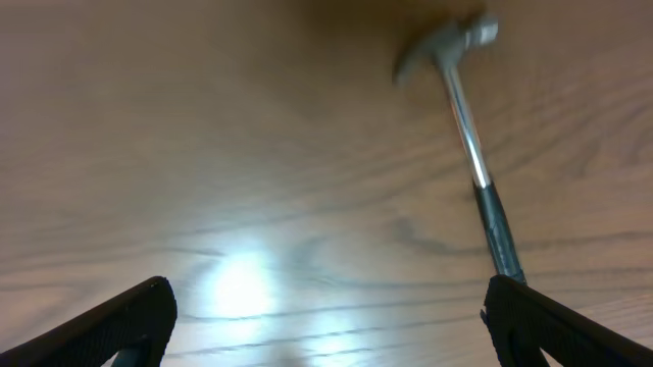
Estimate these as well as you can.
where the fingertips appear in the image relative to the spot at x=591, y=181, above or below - below
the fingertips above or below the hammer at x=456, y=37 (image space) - below
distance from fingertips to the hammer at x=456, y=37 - 17.6 cm
